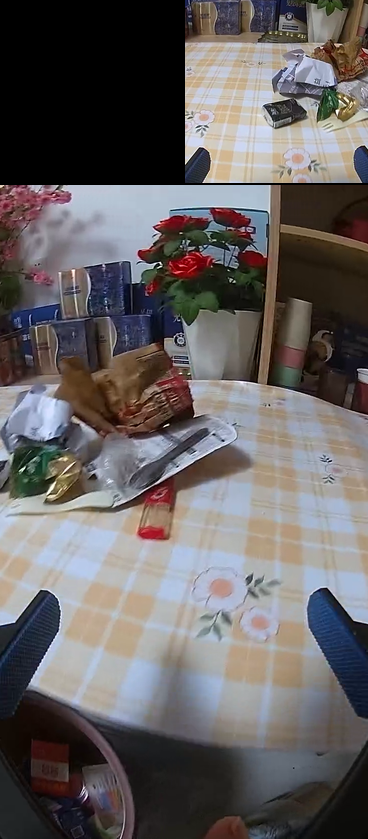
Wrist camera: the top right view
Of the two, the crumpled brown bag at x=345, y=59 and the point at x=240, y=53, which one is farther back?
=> point at x=240, y=53
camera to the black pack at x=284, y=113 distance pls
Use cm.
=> 29
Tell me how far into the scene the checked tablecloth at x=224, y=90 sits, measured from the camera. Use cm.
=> 37
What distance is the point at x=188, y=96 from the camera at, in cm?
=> 34
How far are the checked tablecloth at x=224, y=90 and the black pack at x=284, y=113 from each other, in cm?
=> 15
